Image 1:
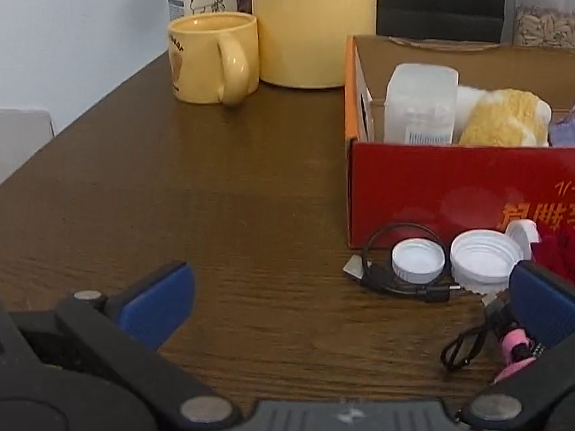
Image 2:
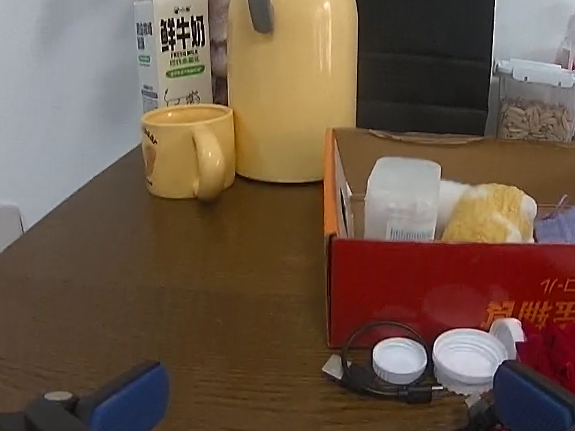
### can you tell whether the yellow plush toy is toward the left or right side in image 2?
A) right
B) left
A) right

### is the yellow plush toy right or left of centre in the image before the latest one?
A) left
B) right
B) right

